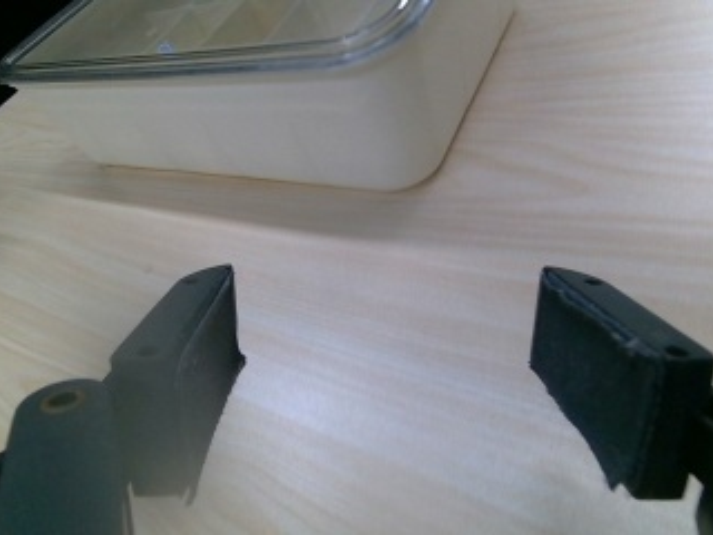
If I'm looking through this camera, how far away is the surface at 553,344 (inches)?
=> 3.6 in
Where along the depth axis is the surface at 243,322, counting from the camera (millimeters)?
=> 218 mm
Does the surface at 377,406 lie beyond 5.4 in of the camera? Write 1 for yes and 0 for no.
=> 1
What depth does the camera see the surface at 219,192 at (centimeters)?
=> 28.3 cm
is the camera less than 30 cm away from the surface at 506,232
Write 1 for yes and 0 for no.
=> 1
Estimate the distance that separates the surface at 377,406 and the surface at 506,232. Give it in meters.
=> 0.090 m
